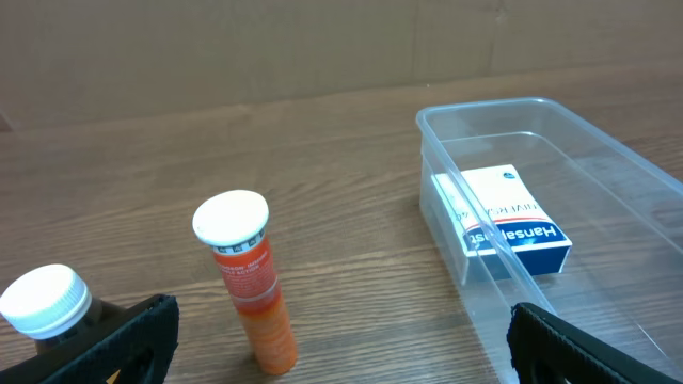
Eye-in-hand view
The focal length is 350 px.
gripper has to go right for the white cap located at <46, 300>? Return JSON. -> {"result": false}
what's the forward distance to the white cap located at <46, 300> from the fingertips along the gripper's pointing direction
(Unit: millimetres) Return JSON. -> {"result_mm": 48}
